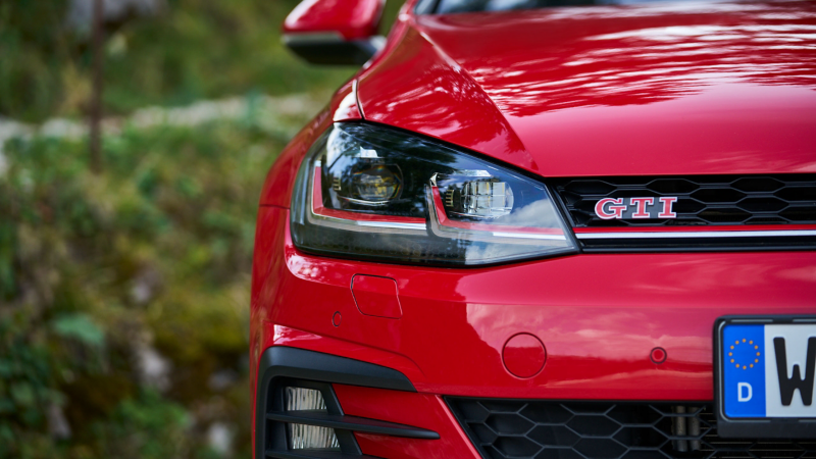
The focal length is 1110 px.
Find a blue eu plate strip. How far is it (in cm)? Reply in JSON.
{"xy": [744, 370], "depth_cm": 129.2}
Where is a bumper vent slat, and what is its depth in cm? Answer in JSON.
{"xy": [352, 423], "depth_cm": 140.8}
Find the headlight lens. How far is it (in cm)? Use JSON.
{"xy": [418, 203], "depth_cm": 142.5}
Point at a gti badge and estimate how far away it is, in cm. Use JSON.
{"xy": [635, 208], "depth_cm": 136.1}
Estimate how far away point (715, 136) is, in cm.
136.3
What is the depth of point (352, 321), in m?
1.40
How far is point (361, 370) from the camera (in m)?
1.39
